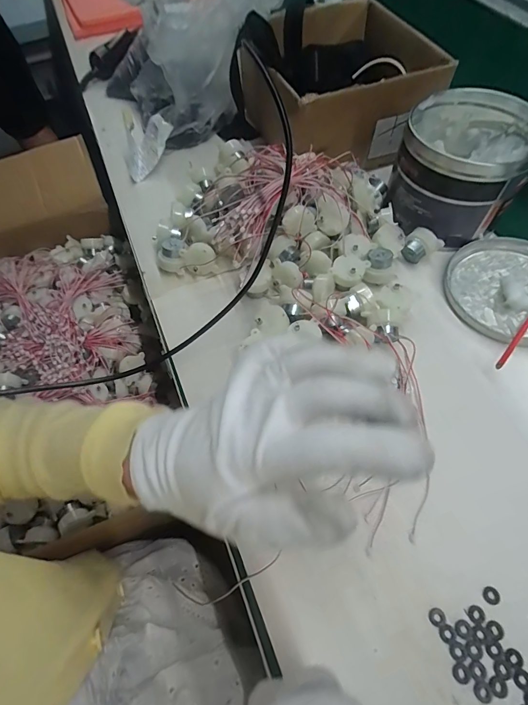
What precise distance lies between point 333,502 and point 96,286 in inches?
18.99

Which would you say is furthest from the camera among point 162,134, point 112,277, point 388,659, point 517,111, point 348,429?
point 112,277

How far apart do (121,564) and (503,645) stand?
334 millimetres

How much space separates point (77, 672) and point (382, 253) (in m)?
0.40

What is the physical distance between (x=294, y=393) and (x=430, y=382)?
0.672 feet

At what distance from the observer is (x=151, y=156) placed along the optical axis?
0.50 m

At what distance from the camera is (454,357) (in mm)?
351

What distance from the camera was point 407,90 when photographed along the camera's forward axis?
0.42 metres

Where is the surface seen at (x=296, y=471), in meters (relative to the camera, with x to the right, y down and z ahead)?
(0.015, 0.055, 0.171)

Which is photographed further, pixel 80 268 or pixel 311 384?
pixel 80 268

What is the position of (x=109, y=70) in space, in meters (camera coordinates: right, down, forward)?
(-0.255, -0.462, 0.608)

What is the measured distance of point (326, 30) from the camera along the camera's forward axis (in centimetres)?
50.5

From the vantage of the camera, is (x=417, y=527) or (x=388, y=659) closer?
(x=388, y=659)

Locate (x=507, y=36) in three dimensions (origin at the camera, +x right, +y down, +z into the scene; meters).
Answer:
(0.454, -0.592, 0.724)

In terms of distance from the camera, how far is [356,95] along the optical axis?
0.40 meters

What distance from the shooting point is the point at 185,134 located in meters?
0.51

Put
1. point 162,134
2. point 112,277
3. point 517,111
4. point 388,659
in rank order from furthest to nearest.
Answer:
point 112,277 > point 162,134 > point 517,111 > point 388,659

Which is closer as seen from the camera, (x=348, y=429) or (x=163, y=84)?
(x=348, y=429)

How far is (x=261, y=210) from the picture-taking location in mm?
362

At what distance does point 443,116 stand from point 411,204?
117 mm

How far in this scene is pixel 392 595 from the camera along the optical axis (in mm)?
259

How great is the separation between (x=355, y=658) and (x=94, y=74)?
32.44 inches

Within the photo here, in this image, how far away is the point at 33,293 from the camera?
51.4cm
